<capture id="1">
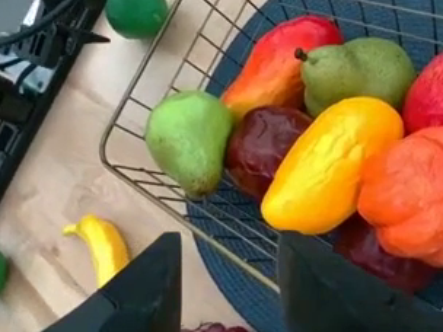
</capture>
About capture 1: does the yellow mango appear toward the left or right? right
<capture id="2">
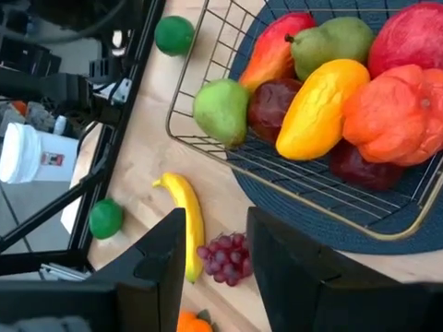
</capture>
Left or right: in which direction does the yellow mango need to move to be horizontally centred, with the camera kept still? left
